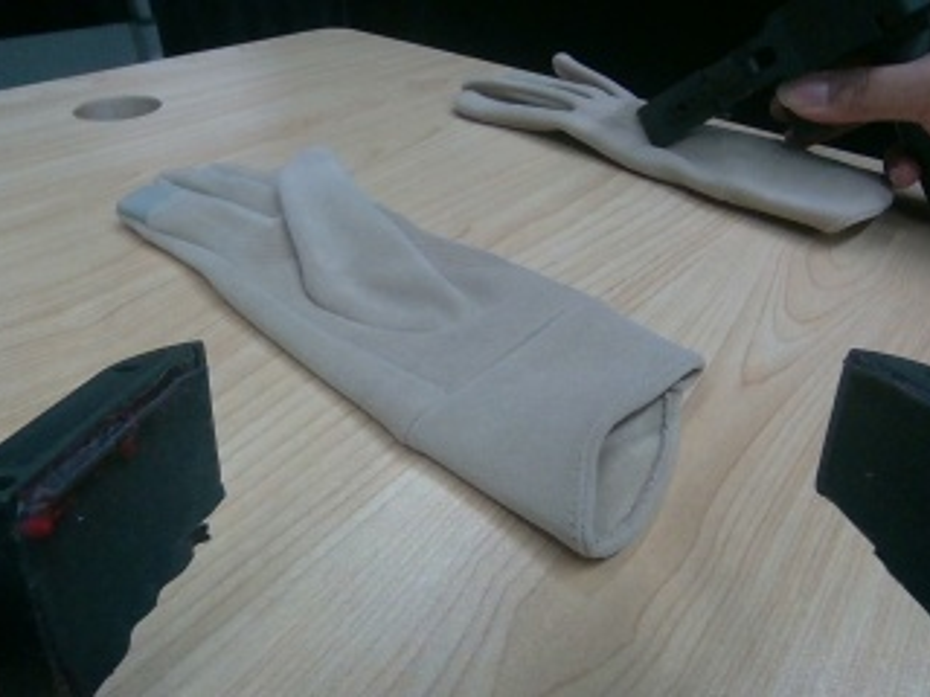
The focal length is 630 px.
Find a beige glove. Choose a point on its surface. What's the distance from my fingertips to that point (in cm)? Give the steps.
Where the fingertips would meet: pixel (516, 385), depth ~ 11.2 cm
Beige glove: pixel (759, 175), depth ~ 29.0 cm
Forward = object depth - fingertip depth = 29.0 - 11.2 = 17.8 cm
Right of the fingertips ~ 13.0 cm
Down from the fingertips ~ -8.6 cm
Straight-line distance = sqrt(forward**2 + right**2 + down**2) = sqrt(17.8**2 + 13.0**2 + (-8.6)**2) = 23.7 cm
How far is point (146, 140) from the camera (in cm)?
34.3
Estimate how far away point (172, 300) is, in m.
0.224
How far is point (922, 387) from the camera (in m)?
0.076
